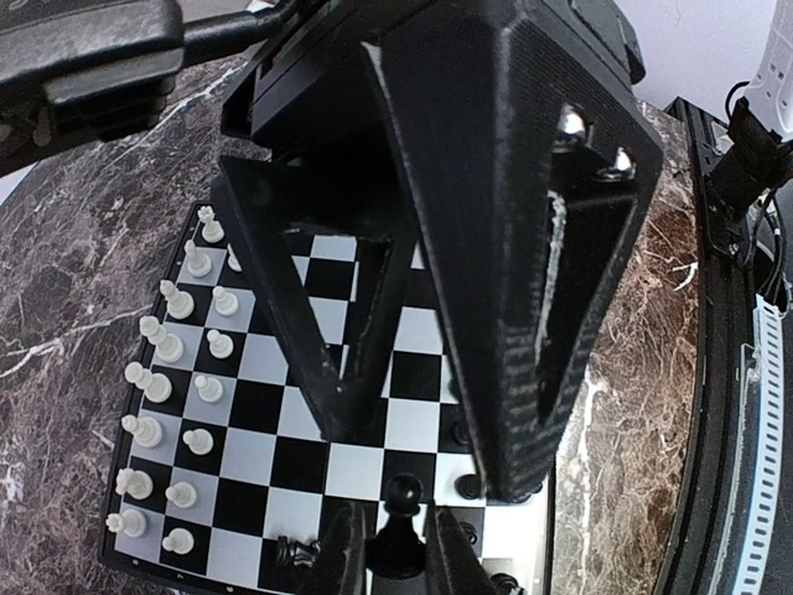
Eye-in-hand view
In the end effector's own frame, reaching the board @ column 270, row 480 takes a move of 7.0 cm to the left, 10.3 cm down and 10.3 cm forward.
